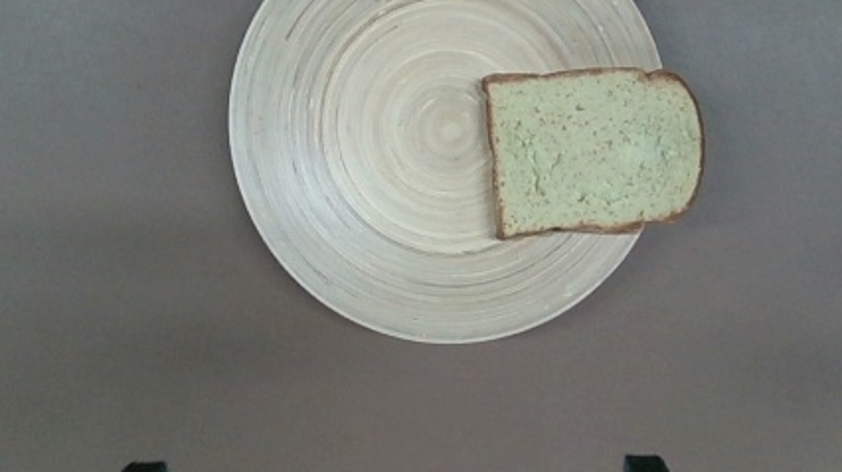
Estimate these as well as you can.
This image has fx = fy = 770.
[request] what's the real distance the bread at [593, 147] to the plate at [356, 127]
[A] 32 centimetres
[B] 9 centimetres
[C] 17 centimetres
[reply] C
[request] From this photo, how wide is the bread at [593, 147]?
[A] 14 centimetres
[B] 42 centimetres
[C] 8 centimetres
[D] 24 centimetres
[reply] A
